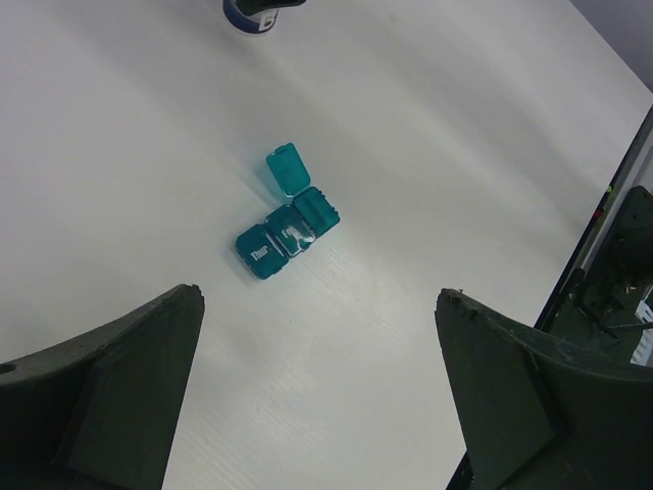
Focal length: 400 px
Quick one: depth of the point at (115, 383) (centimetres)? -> 8.8 centimetres
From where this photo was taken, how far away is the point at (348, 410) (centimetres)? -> 33.4 centimetres
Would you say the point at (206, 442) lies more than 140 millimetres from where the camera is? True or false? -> true
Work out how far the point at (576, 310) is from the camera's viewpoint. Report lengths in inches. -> 17.2 inches
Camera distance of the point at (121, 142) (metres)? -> 0.319 metres
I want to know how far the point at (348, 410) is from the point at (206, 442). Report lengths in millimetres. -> 114 millimetres
